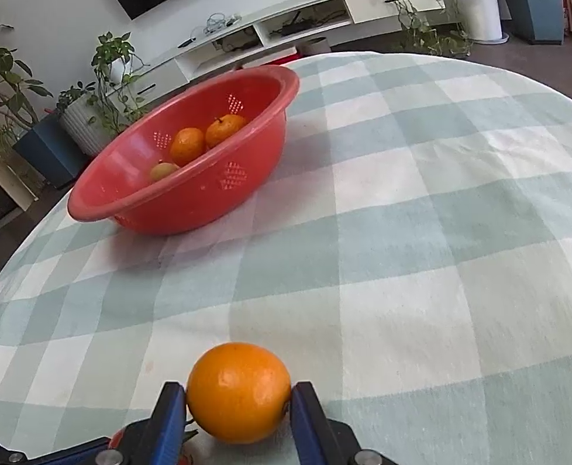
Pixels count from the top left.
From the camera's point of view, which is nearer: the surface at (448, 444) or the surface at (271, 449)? surface at (448, 444)
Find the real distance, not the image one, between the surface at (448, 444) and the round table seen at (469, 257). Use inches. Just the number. 3.2
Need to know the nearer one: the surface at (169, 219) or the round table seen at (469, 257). round table seen at (469, 257)
